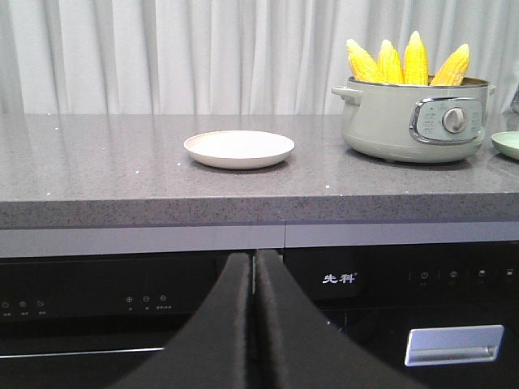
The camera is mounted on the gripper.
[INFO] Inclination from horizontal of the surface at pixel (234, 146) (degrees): 7
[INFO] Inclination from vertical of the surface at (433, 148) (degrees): 14
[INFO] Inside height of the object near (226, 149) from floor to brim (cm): 2.2
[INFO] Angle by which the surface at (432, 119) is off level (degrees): 83
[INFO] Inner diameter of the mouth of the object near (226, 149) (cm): 18.7
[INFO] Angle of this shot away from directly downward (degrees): 68
